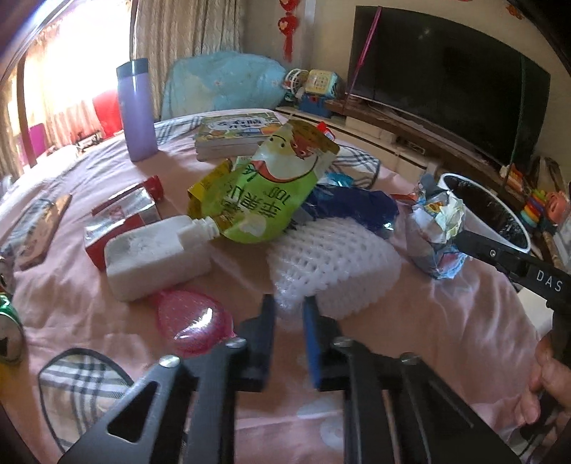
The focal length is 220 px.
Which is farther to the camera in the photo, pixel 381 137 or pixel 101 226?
pixel 381 137

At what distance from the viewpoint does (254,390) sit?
0.211 feet

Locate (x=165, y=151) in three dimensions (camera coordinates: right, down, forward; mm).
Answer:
(-226, -171, 333)

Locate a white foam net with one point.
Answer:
[331, 264]

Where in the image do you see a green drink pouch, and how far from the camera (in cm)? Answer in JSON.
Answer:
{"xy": [257, 199], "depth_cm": 15.3}

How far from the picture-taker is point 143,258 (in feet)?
0.414

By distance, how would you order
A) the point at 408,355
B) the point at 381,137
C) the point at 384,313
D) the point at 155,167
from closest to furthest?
the point at 408,355, the point at 384,313, the point at 155,167, the point at 381,137

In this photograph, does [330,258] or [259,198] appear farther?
[259,198]

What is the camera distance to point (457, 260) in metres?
0.143

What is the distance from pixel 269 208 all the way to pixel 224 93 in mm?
1554

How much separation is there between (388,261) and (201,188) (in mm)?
155

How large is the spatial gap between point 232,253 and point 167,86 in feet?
7.159

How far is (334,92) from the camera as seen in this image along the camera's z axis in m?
1.185

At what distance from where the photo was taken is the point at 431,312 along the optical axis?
143 millimetres

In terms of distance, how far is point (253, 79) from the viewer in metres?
1.267

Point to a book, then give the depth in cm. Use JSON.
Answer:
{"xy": [232, 132], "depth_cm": 32.8}

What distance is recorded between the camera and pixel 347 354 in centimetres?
6.9

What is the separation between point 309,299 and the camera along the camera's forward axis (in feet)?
0.361

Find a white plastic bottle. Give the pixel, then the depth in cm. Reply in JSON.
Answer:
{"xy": [152, 257], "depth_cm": 12.8}

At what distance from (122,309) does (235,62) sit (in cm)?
191.2

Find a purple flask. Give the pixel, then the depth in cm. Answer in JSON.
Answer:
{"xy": [137, 110], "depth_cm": 25.7}

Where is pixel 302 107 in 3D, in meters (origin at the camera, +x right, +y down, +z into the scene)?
(0.098, -0.957, 1.325)

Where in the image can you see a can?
(8, 332)
